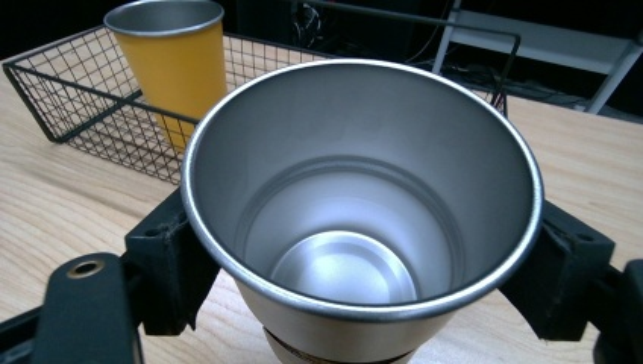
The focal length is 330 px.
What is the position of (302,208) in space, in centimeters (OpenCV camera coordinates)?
(-0.7, 1.0, 12.5)

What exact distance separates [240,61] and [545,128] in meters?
0.39

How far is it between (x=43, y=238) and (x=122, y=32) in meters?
0.16

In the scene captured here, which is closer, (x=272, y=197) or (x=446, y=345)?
(x=272, y=197)

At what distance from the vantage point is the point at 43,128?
29.3cm

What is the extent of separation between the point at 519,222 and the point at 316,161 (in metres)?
0.07

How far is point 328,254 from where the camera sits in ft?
0.43

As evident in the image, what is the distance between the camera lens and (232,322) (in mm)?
197

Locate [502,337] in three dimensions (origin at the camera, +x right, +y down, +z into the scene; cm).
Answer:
(11.0, 9.3, 19.7)

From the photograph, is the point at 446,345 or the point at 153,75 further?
the point at 153,75

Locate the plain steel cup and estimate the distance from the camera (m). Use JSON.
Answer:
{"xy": [361, 205], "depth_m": 0.128}

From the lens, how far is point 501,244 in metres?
0.07

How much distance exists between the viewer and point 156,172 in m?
0.28

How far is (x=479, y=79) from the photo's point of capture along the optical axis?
182.9cm

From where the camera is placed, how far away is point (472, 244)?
0.09 meters

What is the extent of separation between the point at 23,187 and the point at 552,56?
182.3 cm

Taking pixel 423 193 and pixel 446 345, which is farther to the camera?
pixel 446 345

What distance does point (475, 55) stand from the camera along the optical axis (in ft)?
6.18
